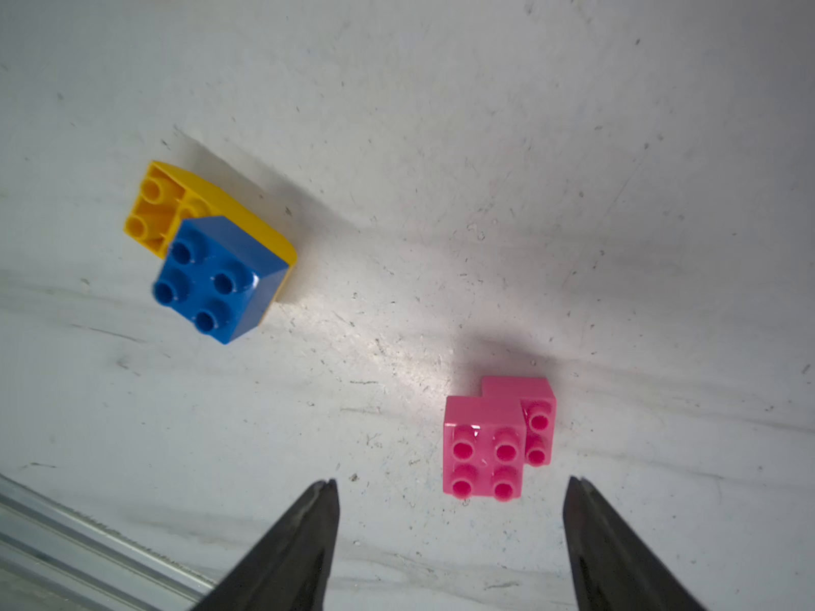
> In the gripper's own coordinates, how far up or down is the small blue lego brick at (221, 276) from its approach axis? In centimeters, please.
4.3 cm up
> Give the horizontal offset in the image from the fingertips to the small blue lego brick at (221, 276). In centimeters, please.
8.1 cm left
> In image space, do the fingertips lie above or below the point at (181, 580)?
above
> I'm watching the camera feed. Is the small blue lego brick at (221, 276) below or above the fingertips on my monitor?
above
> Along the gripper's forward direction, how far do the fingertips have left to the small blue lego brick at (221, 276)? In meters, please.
approximately 0.048 m
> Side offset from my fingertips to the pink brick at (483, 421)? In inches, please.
0.5 in right
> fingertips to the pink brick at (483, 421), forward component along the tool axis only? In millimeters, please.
approximately 36 mm
